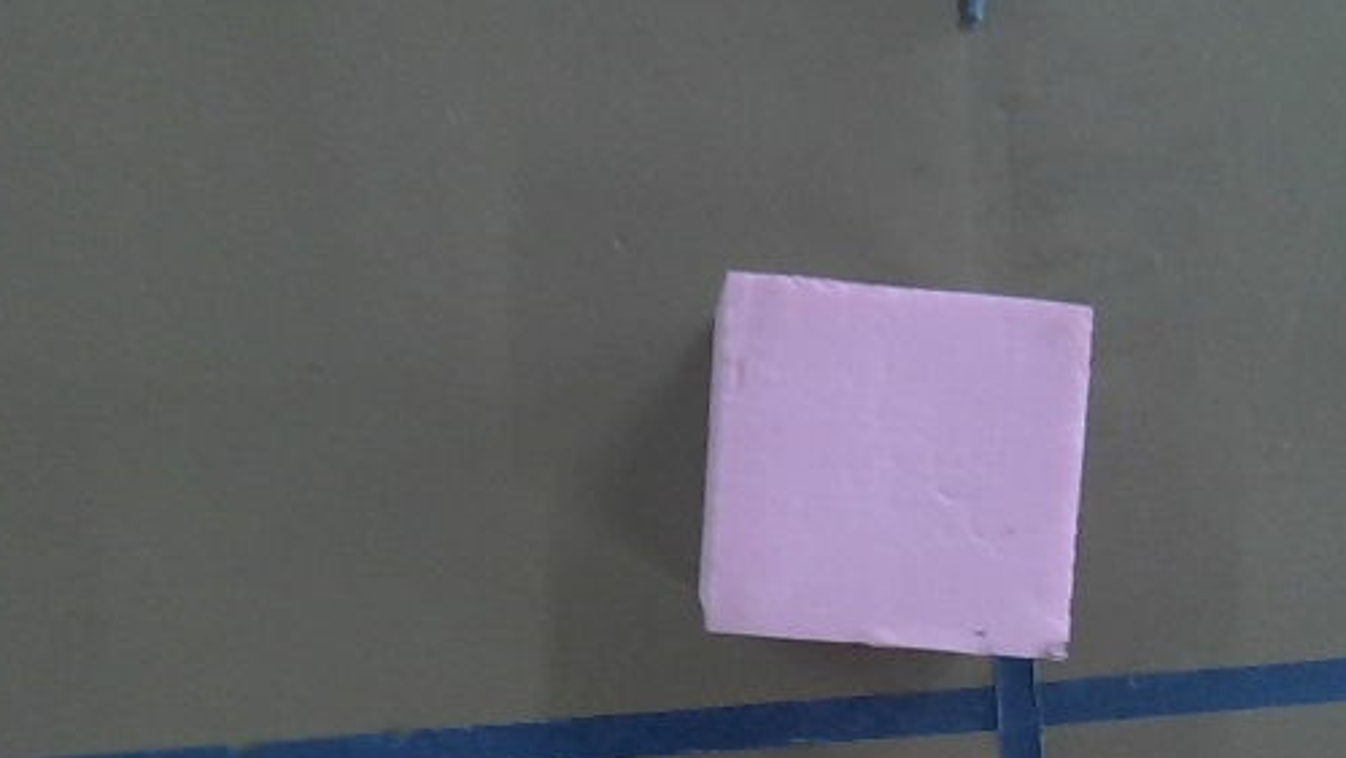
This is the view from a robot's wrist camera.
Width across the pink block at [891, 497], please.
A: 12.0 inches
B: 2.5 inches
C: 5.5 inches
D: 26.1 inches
B
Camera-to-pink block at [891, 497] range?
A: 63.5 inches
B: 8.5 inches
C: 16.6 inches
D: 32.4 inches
B
